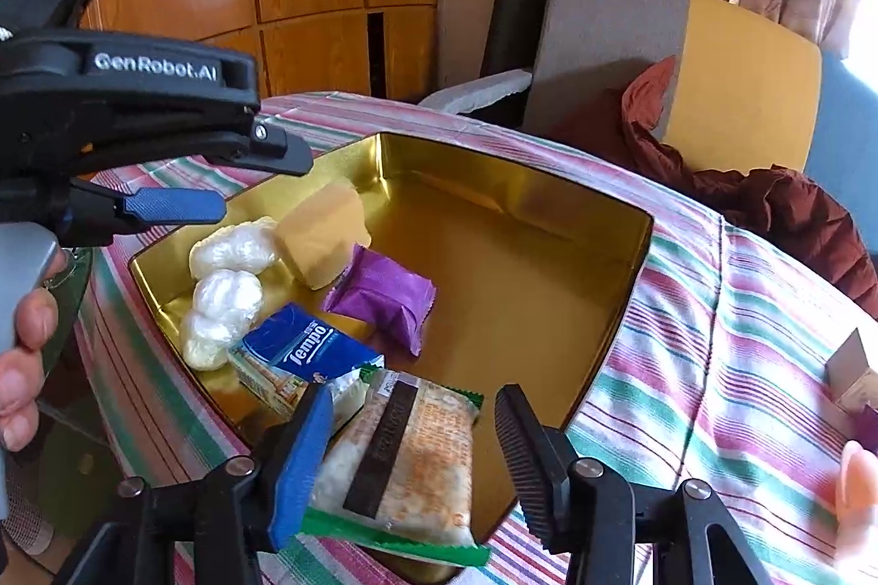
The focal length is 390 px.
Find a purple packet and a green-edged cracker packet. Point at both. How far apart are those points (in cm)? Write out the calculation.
Purple packet: pixel (375, 291), depth ≈ 21.4 cm
Green-edged cracker packet: pixel (392, 487), depth ≈ 10.6 cm
Difference in the image plane ≈ 6.0 cm
Depth difference = 21.4 − 10.6 = 10.8 cm
Straight-line distance = √(difference in the image plane² + depth difference²) = √(6.0² + 10.8²) = 12.4 cm
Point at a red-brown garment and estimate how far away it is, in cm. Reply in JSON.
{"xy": [619, 124], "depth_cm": 60.9}
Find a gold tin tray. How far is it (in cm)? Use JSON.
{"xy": [532, 257], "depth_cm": 29.0}
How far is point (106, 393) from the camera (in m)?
0.201
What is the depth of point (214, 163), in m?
0.118
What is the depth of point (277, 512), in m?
0.065
